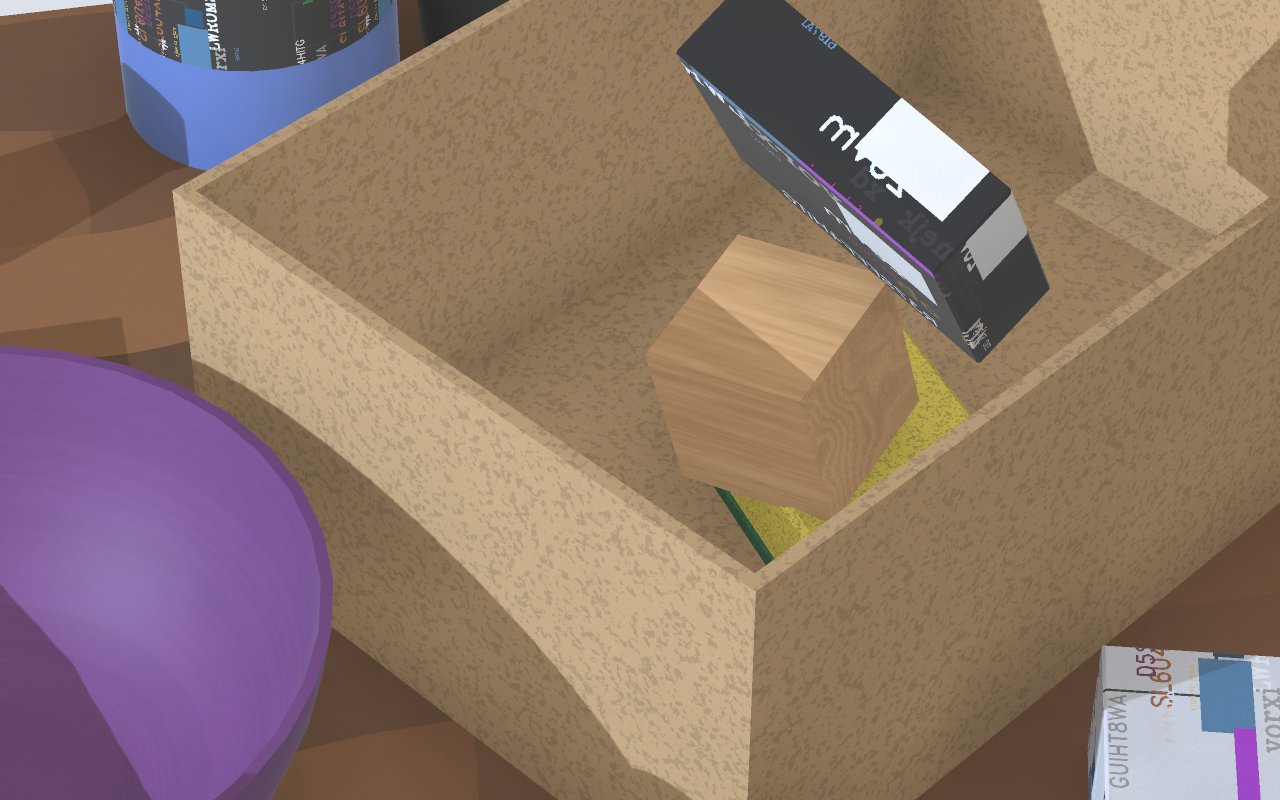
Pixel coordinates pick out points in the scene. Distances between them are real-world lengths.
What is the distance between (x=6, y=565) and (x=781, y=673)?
22.9 cm

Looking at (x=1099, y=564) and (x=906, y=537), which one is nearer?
(x=906, y=537)

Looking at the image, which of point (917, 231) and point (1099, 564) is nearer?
point (917, 231)

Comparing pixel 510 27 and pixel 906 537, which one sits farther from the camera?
pixel 510 27

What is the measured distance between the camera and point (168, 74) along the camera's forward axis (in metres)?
1.011

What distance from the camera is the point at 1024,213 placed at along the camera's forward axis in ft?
3.318

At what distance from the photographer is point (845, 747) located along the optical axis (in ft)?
2.609

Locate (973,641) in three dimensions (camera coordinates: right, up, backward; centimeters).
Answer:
(8.2, -6.0, -81.9)

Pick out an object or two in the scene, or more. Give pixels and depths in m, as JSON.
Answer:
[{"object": "cube", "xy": [784, 377], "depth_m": 0.839}]

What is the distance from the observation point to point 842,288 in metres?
0.857

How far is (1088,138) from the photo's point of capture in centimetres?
102.3

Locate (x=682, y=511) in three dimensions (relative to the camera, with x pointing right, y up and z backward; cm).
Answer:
(1.2, -3.1, -91.3)

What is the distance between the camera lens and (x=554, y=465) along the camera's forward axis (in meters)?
0.761

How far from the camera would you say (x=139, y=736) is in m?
0.845

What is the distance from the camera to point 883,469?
881 mm

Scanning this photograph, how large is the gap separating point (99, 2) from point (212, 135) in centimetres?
51.2

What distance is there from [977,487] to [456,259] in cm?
20.3

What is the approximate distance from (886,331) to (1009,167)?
0.182 metres
